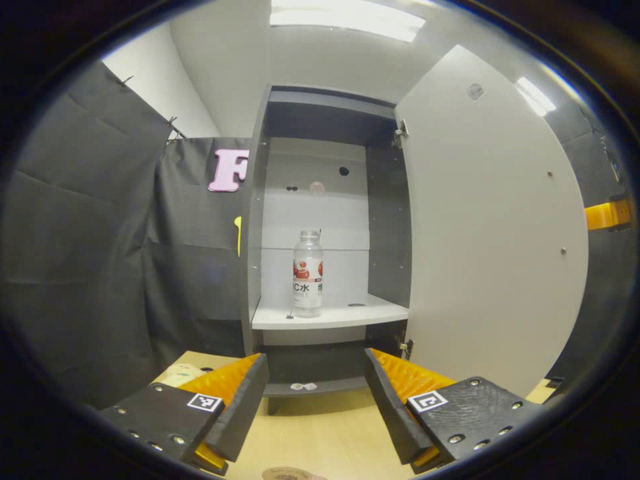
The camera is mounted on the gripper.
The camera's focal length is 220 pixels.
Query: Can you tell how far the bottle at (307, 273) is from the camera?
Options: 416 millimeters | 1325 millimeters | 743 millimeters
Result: 416 millimeters
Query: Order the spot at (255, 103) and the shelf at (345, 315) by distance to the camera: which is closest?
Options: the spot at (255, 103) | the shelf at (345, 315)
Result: the shelf at (345, 315)
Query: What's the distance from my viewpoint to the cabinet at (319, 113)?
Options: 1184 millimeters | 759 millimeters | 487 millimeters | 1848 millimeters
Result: 487 millimeters
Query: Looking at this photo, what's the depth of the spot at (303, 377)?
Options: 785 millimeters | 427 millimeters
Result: 427 millimeters
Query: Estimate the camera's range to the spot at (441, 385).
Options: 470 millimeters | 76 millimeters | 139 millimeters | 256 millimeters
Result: 76 millimeters
